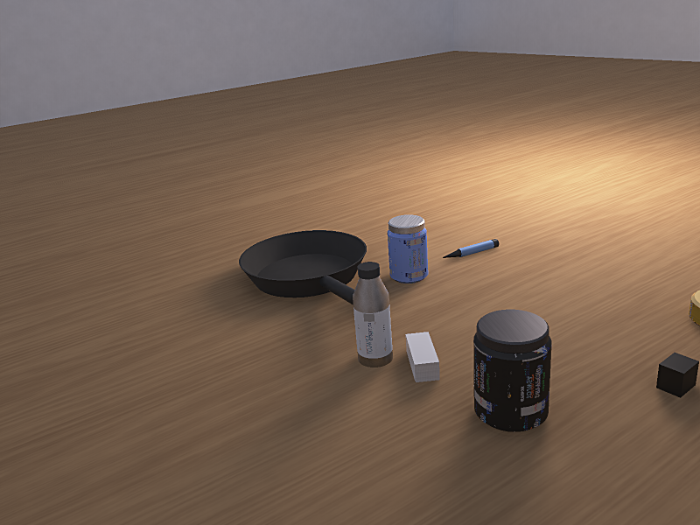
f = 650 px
How far from the camera would you say the spot at pixel (537, 248) is? Roughly is fine.
Answer:
1.3 metres.
Estimate how far the pan @ (304, 262) lies from the jar @ (512, 370) in the physical scene. Roughly is fine.
Answer:
0.6 metres.
Estimate how far from the lens the spot at pixel (521, 341) is. Roughly is fine.
Answer:
0.7 metres.
How far is the spot at pixel (39, 514) from where the picture was taken? Roughly is fine.
Answer:
0.7 metres.
Say the depth of the jar @ (512, 370). Roughly is fine.
Answer:
0.7 metres.
Between the spot at pixel (537, 248) and the block @ (423, 357), what's the distance? Roughly is fine.
Answer:
0.5 metres.
